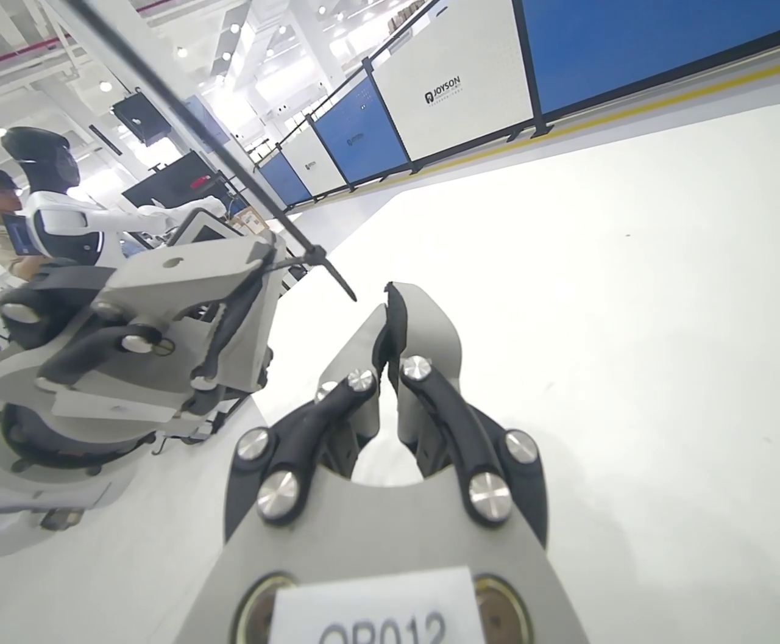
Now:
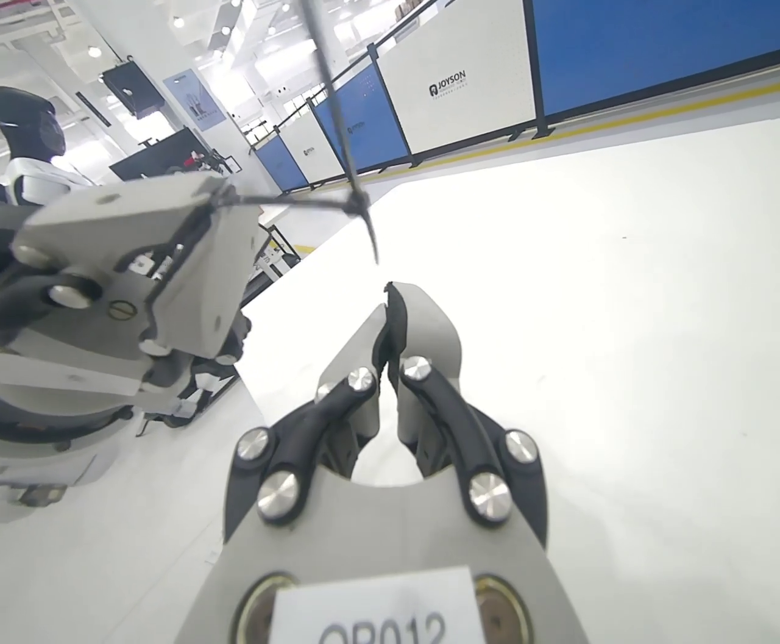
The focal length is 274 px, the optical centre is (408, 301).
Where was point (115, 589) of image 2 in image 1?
[140, 607]
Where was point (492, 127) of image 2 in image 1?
[489, 129]
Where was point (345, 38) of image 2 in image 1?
[340, 53]
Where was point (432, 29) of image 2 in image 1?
[425, 39]
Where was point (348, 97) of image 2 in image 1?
[346, 110]
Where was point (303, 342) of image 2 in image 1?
[311, 353]
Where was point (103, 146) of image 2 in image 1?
[115, 174]
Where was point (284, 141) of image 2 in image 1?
[286, 158]
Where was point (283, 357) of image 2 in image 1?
[292, 369]
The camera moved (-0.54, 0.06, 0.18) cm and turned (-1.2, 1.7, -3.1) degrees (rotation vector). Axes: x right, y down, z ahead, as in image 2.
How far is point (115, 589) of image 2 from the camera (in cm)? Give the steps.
Same point in image 1: (140, 607)
Lens distortion: too large to triangulate
Depth by eye: about 100.7 cm
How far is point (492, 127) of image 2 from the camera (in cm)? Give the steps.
Same point in image 1: (489, 129)
Lens distortion: small
Without the rotation = (489, 129) rotated by (1.2, -1.7, 3.1) degrees = (491, 127)
Shift in x = 491 - 492 = -1 px, too small to triangulate
Depth by eye: about 215.9 cm
